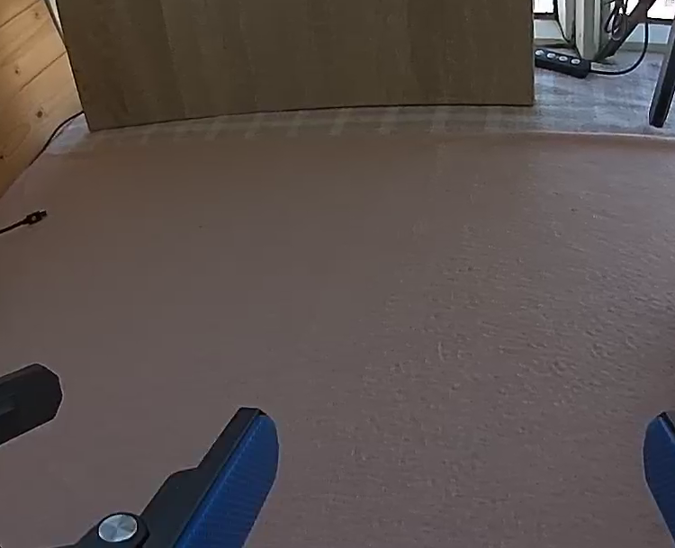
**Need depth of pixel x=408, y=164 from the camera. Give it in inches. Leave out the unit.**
17.5

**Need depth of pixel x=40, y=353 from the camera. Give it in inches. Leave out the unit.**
16.0

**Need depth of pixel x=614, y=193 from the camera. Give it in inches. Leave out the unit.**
14.3

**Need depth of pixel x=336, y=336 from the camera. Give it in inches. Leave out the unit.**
13.5

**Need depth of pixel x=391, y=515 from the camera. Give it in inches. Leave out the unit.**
10.1

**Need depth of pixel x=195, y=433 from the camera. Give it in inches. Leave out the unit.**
12.6

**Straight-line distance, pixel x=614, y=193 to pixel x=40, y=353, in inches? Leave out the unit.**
18.3

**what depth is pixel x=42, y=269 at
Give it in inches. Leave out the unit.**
19.1

